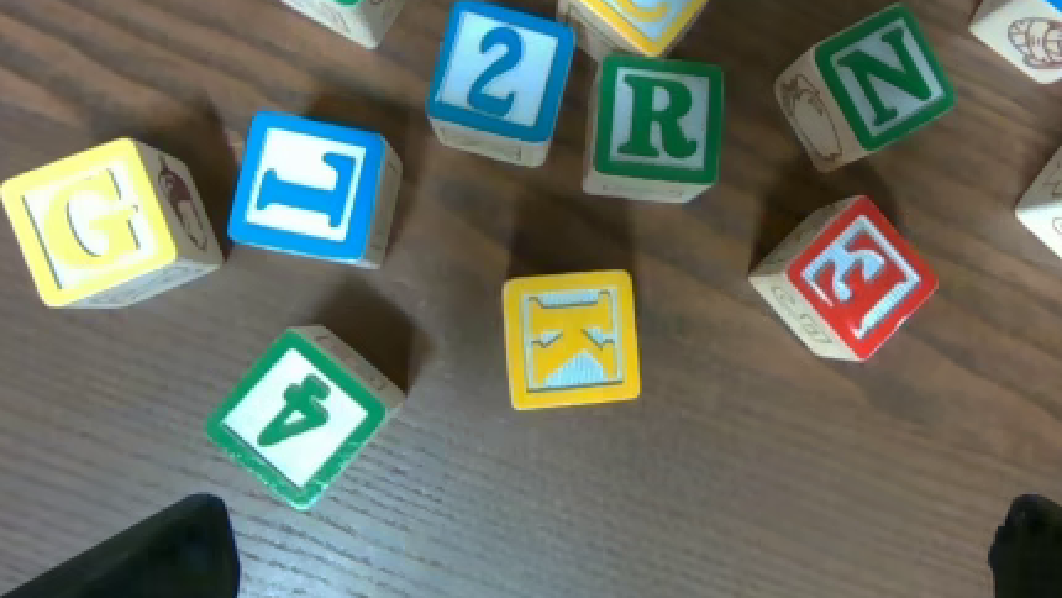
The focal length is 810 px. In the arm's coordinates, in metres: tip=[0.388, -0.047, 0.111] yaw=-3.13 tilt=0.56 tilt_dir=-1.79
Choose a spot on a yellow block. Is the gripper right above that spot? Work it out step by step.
Yellow block: pixel (571, 349)
Going straight down, the gripper lands at: (541, 428)
Error right in the picture ≈ 0.004 m
Error up in the picture ≈ 0.021 m
Picture right, in the arm's axes = (cos(yaw), sin(yaw)) = (cos(-3.13), sin(-3.13)) = (-1.000, -0.012)
Picture up, in the arm's axes = (-sin(yaw), cos(yaw)) = (0.012, -1.000)
Move = error right × picture right + error up × picture up = 0.004 × (-1.000, -0.012) + 0.021 × (0.012, -1.000) = (-0.004, -0.021) m
Target = tip + move = (0.388, -0.047) + (-0.004, -0.021) = (0.384, -0.068) m
Length of the move = √((-0.004)² + (-0.021)²) = 0.021 m
Lined up (within 0.02 m)? 0.021 ≥ 0.02, so no
